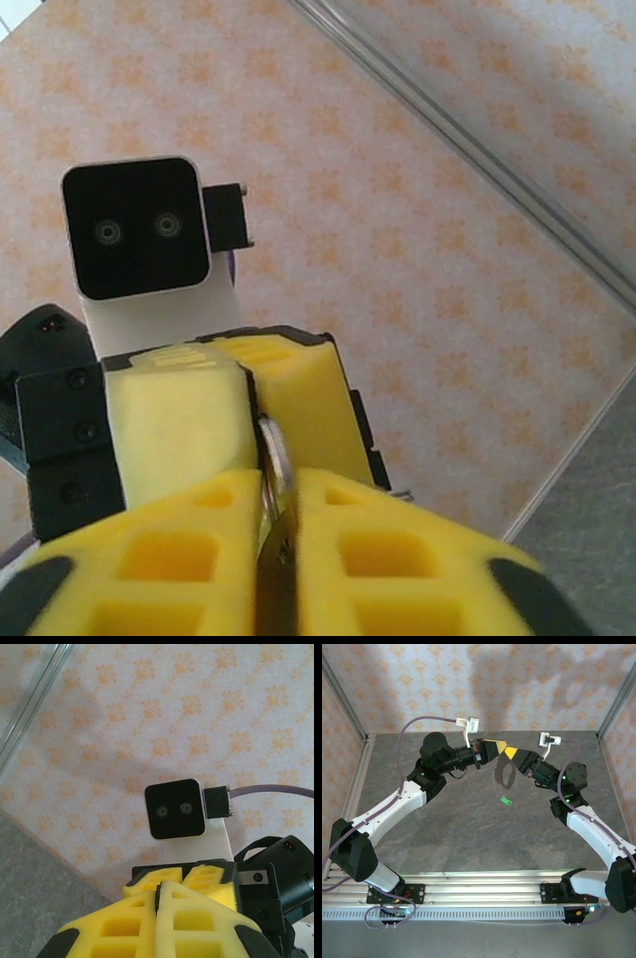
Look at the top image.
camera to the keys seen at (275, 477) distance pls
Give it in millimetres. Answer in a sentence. The camera depth at the keys seen at (275, 477) is 91 millimetres.
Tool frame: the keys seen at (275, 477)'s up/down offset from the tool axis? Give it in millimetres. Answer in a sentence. To bring the jaws onto the keys seen at (275, 477) vertically in the wrist view, the gripper should travel 4 millimetres up.
